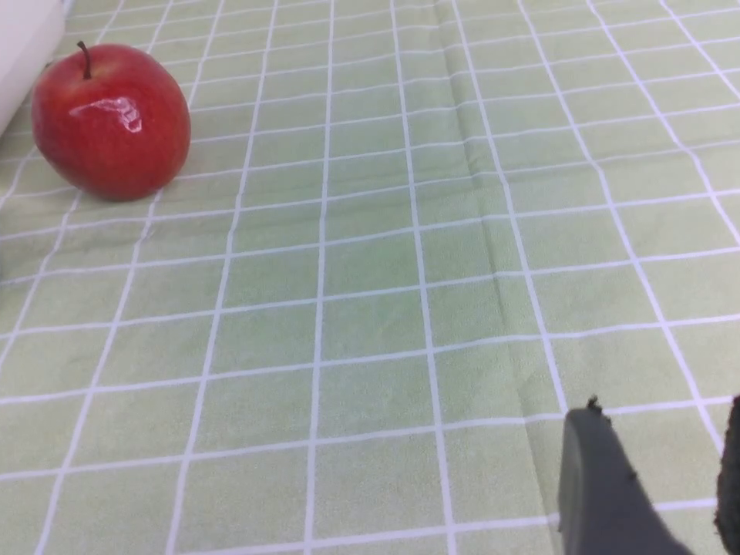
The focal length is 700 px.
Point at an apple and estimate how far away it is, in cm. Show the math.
Location: (111, 122)
Edge pixels: (59, 173), (164, 68)
Size in the image = √((164 - 59)² + (173 - 68)²) = 148 px
Physical size ≈ 7.9 cm
Depth = focal length · physical size / size in the image = 700 · 7.9 / 148 = 37.4 cm
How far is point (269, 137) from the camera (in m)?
0.434
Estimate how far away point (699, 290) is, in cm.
29.7
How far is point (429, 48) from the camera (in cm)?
49.4
